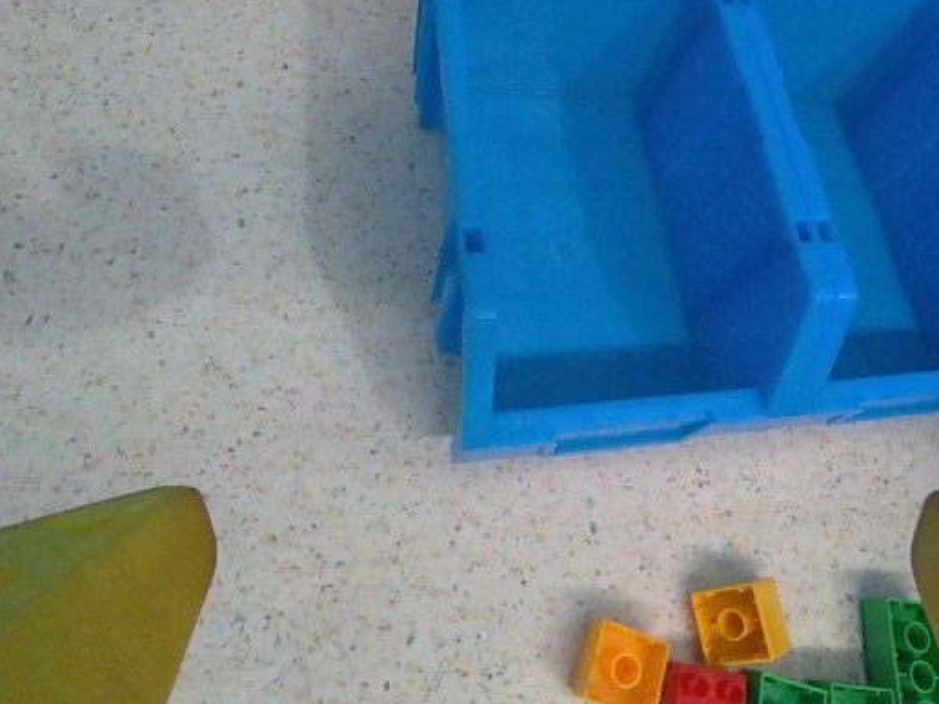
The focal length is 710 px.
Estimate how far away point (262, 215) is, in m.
0.367
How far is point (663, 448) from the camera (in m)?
0.363
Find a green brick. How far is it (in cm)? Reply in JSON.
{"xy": [903, 659], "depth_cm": 32.6}
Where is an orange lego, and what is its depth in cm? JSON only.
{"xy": [741, 623], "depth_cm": 32.1}
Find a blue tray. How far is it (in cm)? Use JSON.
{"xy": [761, 188], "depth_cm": 31.8}
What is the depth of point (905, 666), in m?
0.324
